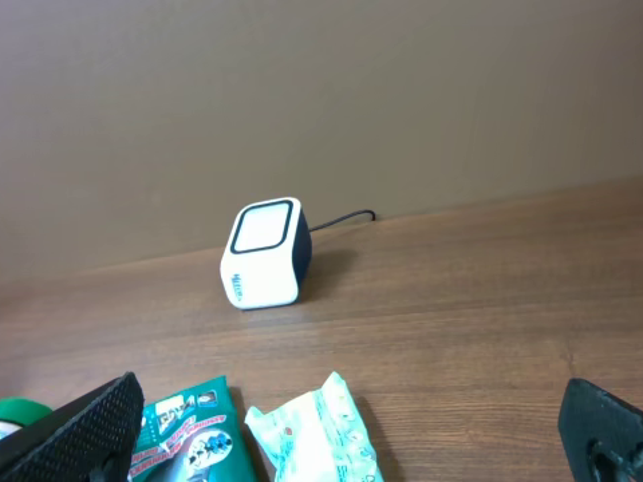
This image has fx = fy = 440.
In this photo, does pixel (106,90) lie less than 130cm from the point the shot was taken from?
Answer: yes
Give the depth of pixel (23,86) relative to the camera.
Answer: around 65.1cm
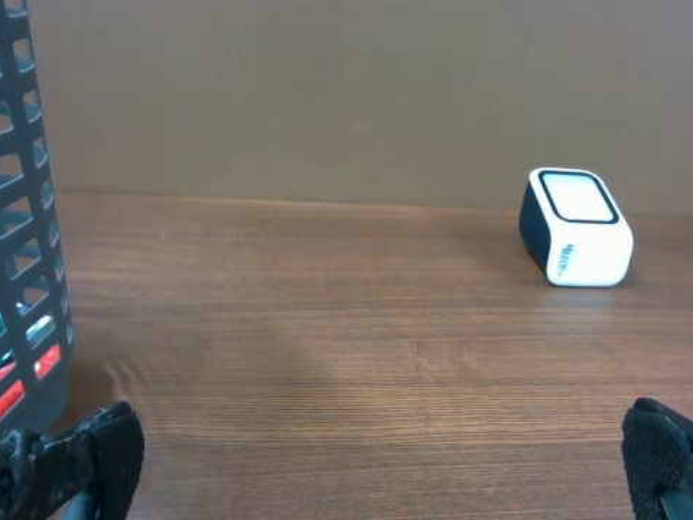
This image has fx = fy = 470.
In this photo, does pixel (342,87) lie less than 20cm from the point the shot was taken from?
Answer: no
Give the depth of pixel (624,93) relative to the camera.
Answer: around 54.7cm
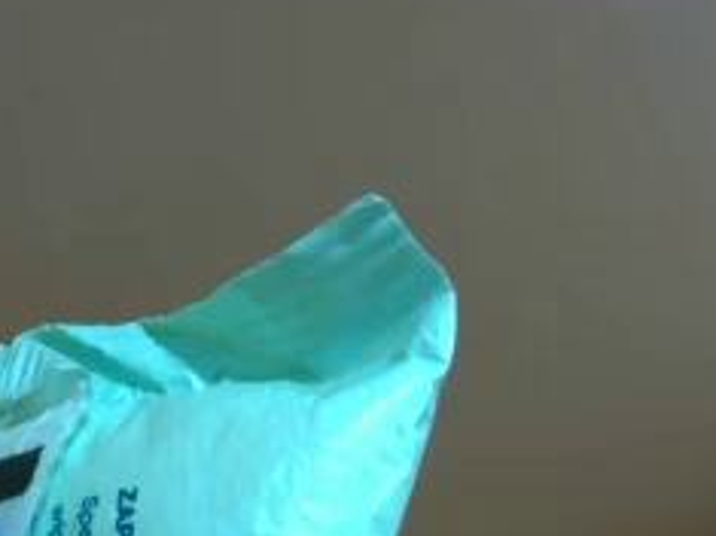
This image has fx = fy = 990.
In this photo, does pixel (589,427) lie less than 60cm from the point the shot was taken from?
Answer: yes
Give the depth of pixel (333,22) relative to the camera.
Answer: around 23.3cm
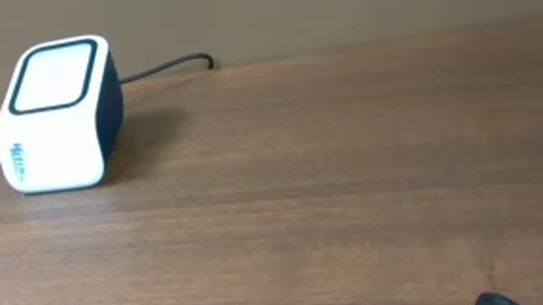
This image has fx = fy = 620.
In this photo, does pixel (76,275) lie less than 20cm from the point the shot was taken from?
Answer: no
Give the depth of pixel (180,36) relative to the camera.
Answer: around 61.6cm
